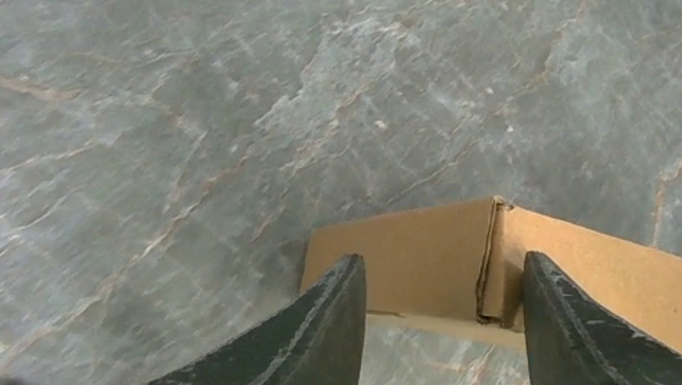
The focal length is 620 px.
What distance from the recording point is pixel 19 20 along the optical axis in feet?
0.794

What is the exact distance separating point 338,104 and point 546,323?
19.2cm

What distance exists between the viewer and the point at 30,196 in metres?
0.231

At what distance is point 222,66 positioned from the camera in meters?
0.270

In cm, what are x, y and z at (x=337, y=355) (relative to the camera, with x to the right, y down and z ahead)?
(0.0, 3.0, 11.6)

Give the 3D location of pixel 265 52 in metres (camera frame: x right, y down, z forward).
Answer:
(-0.031, -0.061, 0.279)

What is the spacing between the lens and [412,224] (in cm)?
18.5

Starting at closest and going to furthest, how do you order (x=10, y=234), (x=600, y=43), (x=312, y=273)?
(x=10, y=234) → (x=312, y=273) → (x=600, y=43)

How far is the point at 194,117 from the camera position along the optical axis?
0.260 metres

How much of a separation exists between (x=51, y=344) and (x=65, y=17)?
0.385 feet

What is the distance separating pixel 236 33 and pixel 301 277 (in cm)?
10.7

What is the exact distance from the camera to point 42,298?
0.226 m

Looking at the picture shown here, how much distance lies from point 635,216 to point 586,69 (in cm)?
9.6

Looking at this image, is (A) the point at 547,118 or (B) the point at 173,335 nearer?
(B) the point at 173,335

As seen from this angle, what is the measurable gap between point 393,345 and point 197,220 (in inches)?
3.86

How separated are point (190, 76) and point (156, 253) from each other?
2.85 inches

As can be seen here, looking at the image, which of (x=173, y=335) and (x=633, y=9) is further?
(x=633, y=9)

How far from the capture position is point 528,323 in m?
0.134

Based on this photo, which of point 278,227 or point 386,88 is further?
point 386,88

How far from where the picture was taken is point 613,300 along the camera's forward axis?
15.4 cm

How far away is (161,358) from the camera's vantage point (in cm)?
23.5

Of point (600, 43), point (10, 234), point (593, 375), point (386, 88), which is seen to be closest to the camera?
point (593, 375)

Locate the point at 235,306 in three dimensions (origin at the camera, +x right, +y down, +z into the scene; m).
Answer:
(-0.039, 0.044, 0.250)
